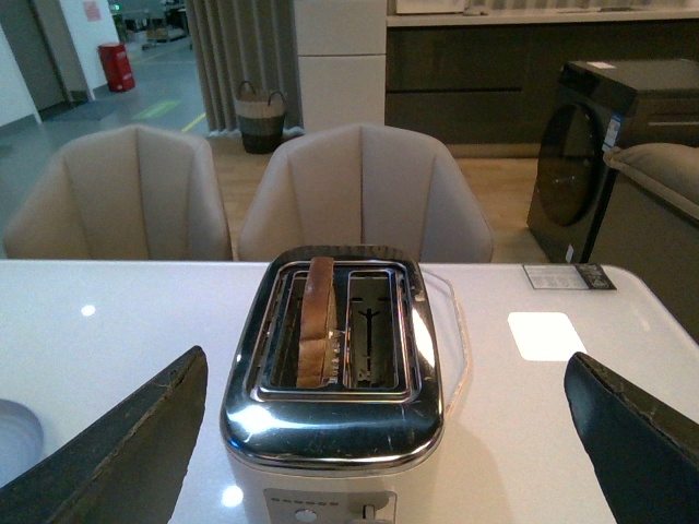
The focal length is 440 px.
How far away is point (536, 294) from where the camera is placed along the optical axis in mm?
705

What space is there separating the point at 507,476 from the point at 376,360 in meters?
0.21

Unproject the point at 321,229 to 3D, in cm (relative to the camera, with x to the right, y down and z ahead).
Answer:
(-6.0, -8.0, 93.5)

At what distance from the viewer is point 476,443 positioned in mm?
479

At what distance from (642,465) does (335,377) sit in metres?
0.25

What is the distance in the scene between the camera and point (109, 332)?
0.64 metres

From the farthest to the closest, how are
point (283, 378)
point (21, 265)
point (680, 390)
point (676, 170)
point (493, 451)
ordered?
1. point (676, 170)
2. point (21, 265)
3. point (680, 390)
4. point (493, 451)
5. point (283, 378)

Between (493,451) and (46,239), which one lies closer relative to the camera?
(493,451)

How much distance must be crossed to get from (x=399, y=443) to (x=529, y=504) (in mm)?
243

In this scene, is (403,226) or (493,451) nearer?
(493,451)

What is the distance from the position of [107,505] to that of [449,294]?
2.204ft

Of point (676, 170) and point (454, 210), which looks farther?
point (676, 170)

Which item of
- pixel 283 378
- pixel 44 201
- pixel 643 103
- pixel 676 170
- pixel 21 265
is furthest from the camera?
pixel 643 103

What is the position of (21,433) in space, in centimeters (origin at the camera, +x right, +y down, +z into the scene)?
(-37.3, 19.0, 48.9)

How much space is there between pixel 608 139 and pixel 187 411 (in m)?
1.93

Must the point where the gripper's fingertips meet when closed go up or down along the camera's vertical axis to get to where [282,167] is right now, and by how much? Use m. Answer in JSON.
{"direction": "up", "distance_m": 0.227}

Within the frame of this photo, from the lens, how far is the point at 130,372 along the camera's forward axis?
1.880 ft

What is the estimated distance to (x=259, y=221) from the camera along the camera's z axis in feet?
2.82

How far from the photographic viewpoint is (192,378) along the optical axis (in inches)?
3.58

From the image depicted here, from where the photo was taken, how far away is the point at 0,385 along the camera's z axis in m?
0.55

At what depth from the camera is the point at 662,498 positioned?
0.07 m

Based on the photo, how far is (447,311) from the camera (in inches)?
26.32

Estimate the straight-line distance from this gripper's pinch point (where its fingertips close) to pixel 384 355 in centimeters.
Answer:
28.2

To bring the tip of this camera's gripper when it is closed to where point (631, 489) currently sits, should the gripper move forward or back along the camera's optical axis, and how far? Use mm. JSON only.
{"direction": "back", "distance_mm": 20}

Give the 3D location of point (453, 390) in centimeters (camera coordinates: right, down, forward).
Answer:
(12.9, 15.3, 53.8)

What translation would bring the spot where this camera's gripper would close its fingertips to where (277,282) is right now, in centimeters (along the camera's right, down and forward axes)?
(-7.7, -0.8, 31.8)

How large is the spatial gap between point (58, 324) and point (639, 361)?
2.763 ft
